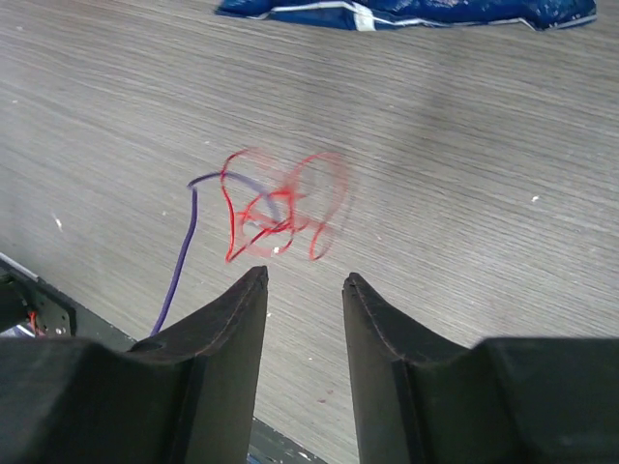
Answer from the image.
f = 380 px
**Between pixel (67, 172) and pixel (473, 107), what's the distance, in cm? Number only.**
37.0

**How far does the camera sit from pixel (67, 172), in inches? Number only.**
14.6

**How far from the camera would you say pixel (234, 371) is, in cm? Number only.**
8.6

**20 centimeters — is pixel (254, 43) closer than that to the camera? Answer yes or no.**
no

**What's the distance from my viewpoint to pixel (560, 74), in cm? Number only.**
17.8

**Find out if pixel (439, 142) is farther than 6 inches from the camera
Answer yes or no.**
yes

